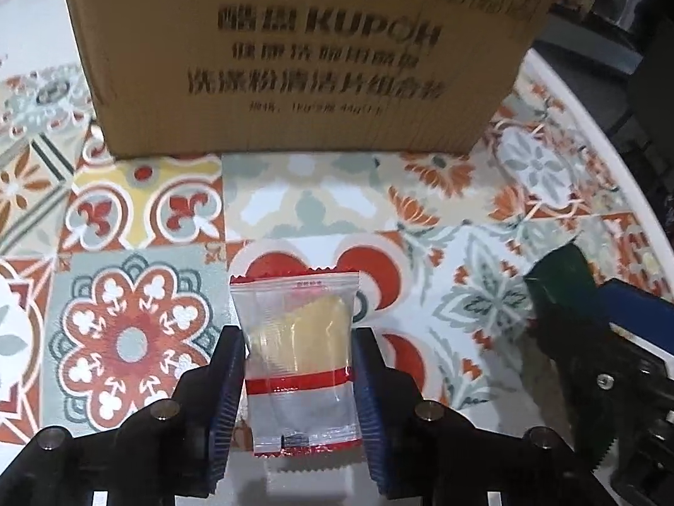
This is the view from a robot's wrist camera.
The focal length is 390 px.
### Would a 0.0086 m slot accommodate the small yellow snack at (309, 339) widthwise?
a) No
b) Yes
a) No

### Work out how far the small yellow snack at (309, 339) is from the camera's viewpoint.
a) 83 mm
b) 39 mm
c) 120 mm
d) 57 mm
c) 120 mm

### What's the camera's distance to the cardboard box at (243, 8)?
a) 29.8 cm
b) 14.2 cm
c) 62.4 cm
b) 14.2 cm

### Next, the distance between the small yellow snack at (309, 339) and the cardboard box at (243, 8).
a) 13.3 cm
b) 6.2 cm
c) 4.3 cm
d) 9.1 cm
a) 13.3 cm

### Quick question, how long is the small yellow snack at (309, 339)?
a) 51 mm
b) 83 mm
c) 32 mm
c) 32 mm

